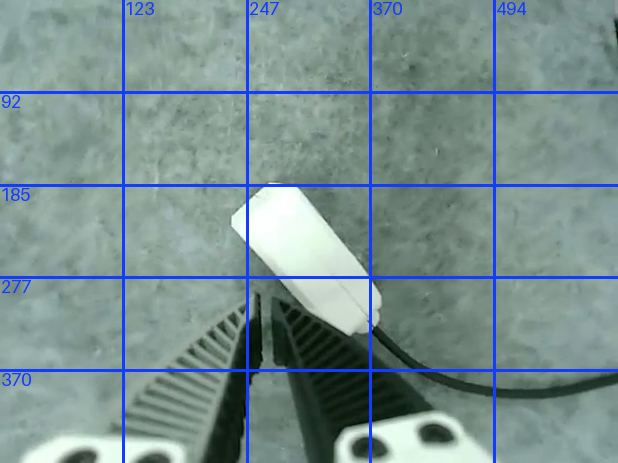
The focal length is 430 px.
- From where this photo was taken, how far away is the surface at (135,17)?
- 14.4 cm.
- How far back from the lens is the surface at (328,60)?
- 15.8 cm.
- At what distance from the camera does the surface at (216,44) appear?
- 14.9 cm.
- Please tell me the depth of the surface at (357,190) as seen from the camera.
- 15.9 cm.
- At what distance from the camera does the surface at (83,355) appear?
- 14.0 cm.
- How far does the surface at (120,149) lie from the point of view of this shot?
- 14.2 cm.
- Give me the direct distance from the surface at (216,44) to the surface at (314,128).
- 4.3 cm.
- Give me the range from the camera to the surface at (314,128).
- 15.6 cm.
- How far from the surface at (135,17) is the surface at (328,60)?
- 6.6 cm.
